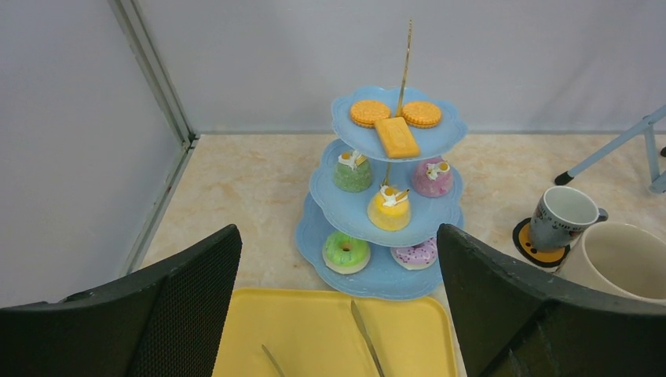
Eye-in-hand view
[INFO] required lateral move for the green donut at [345, 251]: Right.
[INFO] axial distance tip to the yellow tray at [299, 321]: 2.9 inches.
[INFO] fingertips to the green donut at [345, 251] along approach axis: 6.3 inches.
[INFO] sideways offset of the yellow tray at [299, 321] from fingertips: Left 2.0 inches.
